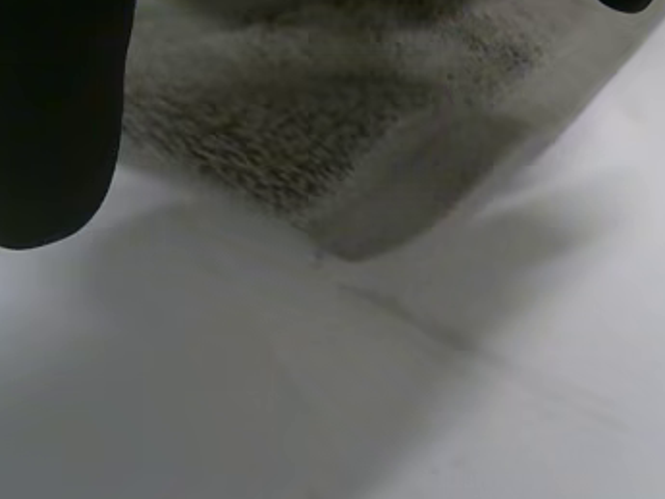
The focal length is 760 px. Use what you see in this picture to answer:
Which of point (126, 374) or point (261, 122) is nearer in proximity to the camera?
point (126, 374)

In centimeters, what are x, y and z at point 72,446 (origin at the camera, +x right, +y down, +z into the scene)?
(-4.0, 3.1, 12.8)

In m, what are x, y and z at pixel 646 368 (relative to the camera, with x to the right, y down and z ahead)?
(0.084, 0.032, 0.197)

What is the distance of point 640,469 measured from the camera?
0.18 meters

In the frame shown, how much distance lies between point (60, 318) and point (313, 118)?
0.08 m

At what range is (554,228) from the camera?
0.704 feet

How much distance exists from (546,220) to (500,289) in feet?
0.12

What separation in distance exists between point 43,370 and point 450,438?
78mm

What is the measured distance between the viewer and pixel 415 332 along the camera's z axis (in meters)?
0.17

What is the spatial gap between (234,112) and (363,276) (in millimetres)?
50

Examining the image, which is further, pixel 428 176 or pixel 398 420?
pixel 428 176

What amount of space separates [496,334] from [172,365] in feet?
0.25

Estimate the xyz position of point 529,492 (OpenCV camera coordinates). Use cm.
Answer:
(4.1, 5.1, 15.9)

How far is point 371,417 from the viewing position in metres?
0.15

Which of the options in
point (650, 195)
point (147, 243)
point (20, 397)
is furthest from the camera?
point (650, 195)

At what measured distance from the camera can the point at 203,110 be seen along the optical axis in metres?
0.18

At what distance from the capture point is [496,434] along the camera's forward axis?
0.16m

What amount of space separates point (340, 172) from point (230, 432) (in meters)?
0.07

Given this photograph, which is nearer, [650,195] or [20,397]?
[20,397]

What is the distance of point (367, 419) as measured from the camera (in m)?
0.15

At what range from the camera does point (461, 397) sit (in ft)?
0.54

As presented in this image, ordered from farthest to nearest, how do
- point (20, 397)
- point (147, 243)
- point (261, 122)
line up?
point (261, 122) → point (147, 243) → point (20, 397)

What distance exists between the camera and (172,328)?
0.15 m
